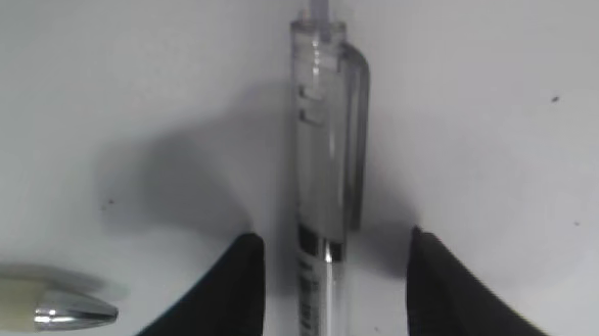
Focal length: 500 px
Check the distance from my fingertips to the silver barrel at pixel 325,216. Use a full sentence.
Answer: The gap from the gripper tips to the silver barrel at pixel 325,216 is around 0.020 m.
